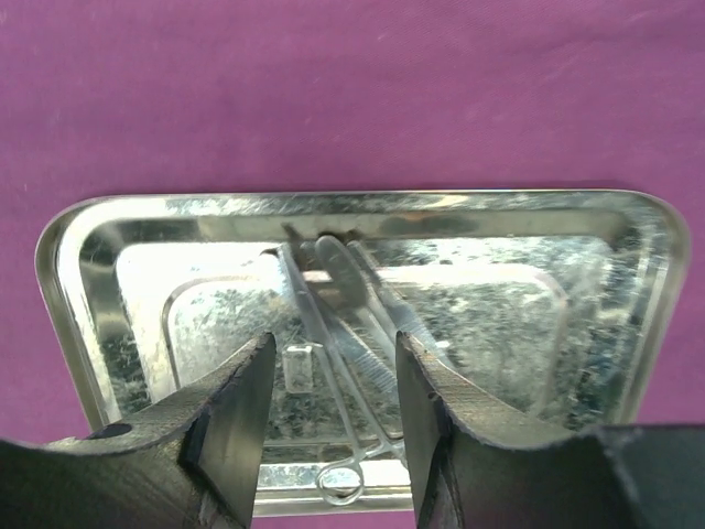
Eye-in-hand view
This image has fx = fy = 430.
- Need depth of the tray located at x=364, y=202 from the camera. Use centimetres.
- 16.0 cm
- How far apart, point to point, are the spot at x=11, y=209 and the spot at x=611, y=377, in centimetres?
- 26.0 cm
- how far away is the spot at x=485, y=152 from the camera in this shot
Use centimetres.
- 15.5 cm
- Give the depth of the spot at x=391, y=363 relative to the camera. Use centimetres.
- 19.1 cm
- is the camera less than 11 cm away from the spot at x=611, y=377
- no
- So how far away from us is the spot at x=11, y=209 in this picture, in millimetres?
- 159 mm
